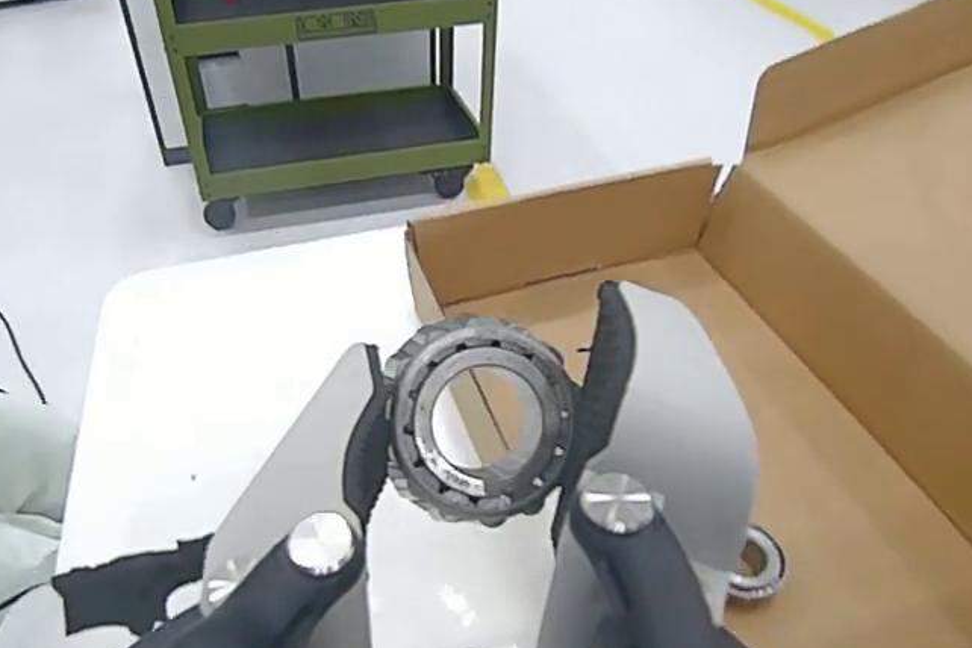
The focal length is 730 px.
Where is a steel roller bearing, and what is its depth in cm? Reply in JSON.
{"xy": [445, 352], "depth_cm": 12.1}
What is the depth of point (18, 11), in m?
2.81
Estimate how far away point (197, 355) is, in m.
0.46
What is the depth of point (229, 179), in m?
1.54
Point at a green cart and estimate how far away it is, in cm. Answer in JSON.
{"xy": [318, 141], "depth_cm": 162.5}
